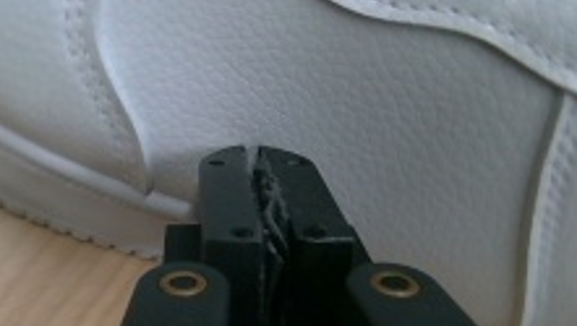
Compare the depth of point (x=251, y=217) and point (x=168, y=97); which is closer to the camera? -> The closer one is point (x=251, y=217).
Need depth of point (x=265, y=293) from the camera. -> Around 3.4 inches.
Tell me the distance between point (x=168, y=97) and point (x=358, y=48). -> About 1.4 inches apart.
Which of these two is further from the camera: point (x=202, y=311), point (x=358, y=48)? -> The farther one is point (x=358, y=48).
Say the depth of point (x=257, y=173). -> I'd say 4.1 inches.
What depth does the camera see point (x=343, y=87) at? -> 4.1 inches from the camera.
what is distance between point (x=257, y=173) and point (x=343, y=87) -> Approximately 0.9 inches.
